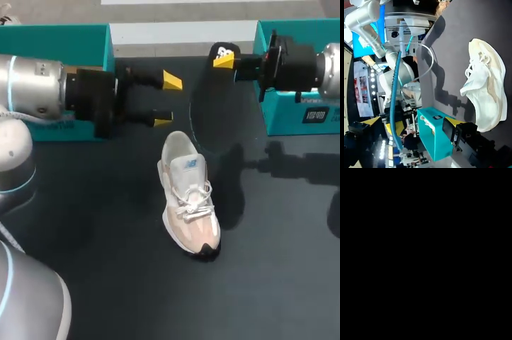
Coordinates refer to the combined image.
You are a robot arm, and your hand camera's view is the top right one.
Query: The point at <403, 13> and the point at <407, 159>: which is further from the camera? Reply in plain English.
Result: the point at <407, 159>
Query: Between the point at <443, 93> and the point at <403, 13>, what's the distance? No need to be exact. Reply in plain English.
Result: They're about 1.7 m apart.
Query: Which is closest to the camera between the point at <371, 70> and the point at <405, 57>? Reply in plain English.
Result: The point at <405, 57> is nearer the lens.
